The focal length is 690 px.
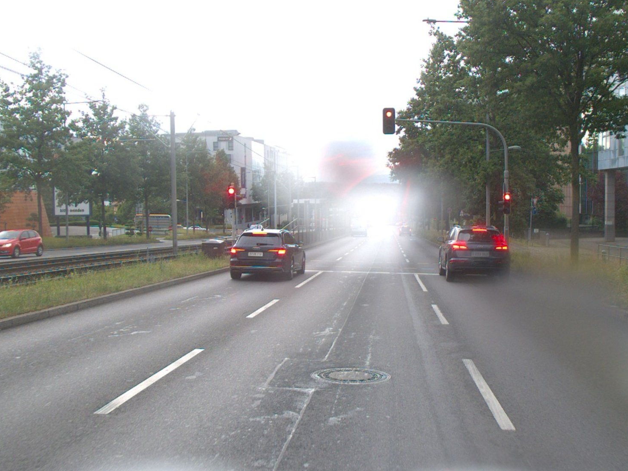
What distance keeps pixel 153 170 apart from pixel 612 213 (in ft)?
150

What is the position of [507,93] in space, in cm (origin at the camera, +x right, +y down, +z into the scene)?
(608, -423, 2151)

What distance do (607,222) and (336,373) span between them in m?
60.0

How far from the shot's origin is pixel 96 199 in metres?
61.7

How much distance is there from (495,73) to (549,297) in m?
10.9

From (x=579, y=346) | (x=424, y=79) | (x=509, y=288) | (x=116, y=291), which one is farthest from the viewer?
(x=424, y=79)

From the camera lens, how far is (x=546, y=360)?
27.2ft

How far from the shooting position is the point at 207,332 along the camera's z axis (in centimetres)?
993

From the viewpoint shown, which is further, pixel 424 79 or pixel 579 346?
pixel 424 79

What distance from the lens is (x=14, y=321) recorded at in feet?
33.2

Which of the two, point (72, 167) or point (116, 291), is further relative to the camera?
point (72, 167)

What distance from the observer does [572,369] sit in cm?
778

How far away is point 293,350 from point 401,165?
5909 centimetres

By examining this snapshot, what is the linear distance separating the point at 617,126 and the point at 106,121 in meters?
52.2

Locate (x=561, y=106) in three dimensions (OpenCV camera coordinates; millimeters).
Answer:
(7753, -3837, 21449)

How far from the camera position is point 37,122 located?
1967 inches

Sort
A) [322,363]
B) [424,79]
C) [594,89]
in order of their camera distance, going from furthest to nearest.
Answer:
[424,79], [594,89], [322,363]

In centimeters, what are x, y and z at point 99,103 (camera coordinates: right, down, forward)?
(-1768, -1036, 5721)

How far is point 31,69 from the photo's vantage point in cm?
5307

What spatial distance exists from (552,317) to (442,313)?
6.37 feet

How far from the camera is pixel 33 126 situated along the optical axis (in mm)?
49890

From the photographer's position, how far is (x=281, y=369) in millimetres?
7528

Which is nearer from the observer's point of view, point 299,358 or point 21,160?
point 299,358
